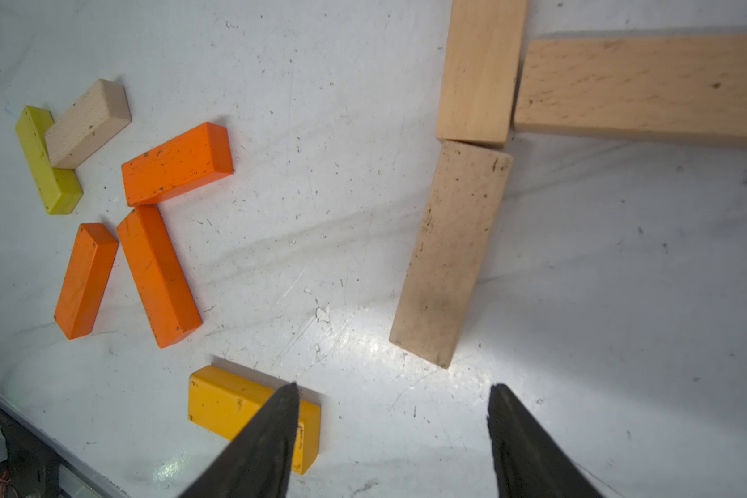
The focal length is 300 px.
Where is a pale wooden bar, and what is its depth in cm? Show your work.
Location: (452, 254)
Opposite edges: (421, 357), (479, 147)
Size in the image = √((479 - 421)² + (357 - 147)²) = 218 px
Actual size ≈ 8.8 cm
Depth = focal length · actual size / size in the image = 300 · 8.8 / 218 = 12.1 cm
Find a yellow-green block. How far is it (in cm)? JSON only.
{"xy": [42, 160], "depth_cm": 25.0}
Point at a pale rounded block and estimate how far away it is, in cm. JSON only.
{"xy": [89, 123], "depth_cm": 22.2}
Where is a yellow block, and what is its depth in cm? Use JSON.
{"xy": [226, 407], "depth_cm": 17.8}
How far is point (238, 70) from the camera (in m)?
0.185
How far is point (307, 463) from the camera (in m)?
0.164
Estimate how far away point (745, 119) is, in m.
0.093
